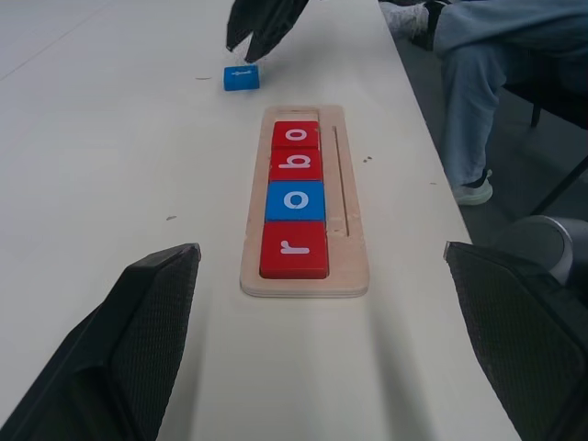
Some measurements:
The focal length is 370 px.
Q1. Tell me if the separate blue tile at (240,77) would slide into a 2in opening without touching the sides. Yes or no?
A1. yes

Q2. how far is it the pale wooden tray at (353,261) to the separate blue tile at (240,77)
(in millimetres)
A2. approx. 212mm

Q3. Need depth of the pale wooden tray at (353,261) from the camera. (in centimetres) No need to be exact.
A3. approx. 18cm

